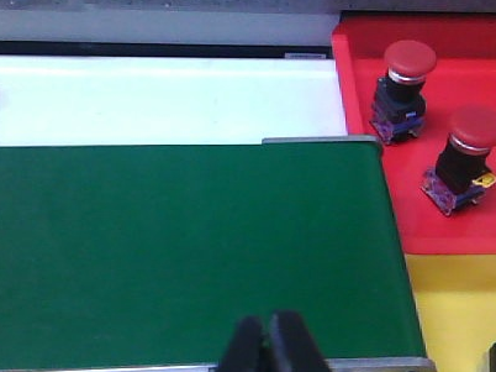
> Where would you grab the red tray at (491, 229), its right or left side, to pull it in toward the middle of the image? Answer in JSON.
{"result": "left"}
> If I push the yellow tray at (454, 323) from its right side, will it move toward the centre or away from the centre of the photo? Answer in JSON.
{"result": "toward the centre"}
